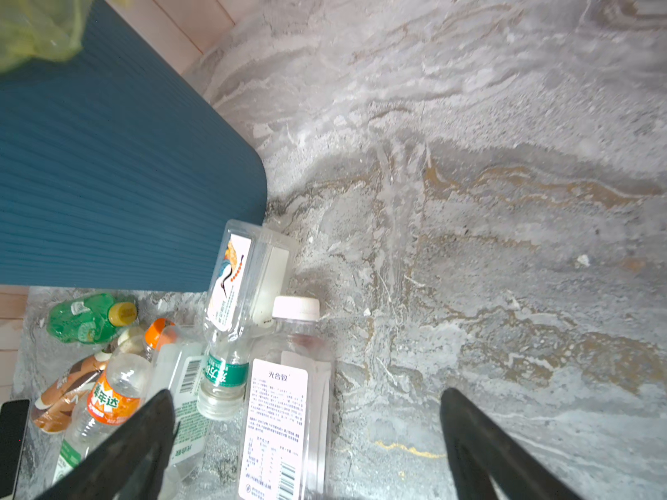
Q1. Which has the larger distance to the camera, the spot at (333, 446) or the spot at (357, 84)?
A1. spot at (357, 84)

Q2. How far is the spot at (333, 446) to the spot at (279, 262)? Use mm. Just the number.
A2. 148

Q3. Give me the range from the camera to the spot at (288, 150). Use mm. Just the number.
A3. 317

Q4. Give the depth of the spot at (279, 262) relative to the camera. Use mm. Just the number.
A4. 253

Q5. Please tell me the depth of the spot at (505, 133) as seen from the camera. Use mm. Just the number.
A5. 225

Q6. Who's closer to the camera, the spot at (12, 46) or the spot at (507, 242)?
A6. spot at (12, 46)

